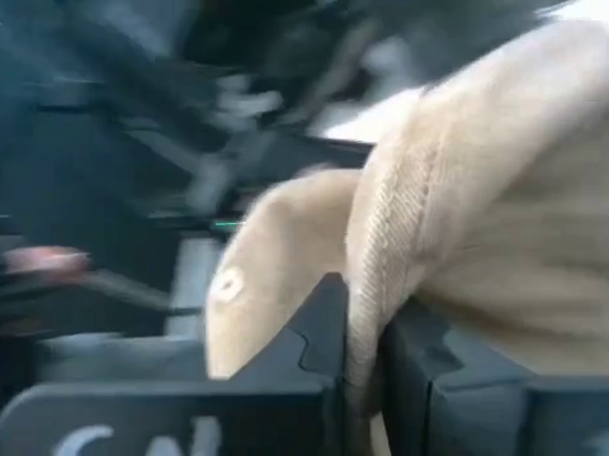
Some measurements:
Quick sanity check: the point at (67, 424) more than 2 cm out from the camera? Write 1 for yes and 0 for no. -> 1
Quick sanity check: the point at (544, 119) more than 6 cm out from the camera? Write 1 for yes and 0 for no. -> 1
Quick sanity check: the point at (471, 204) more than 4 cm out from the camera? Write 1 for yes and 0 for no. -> 1
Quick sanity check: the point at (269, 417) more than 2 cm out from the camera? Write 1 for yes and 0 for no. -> 1
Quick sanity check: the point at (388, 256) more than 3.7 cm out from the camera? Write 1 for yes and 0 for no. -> 1
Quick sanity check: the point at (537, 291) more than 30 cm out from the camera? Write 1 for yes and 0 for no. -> 0
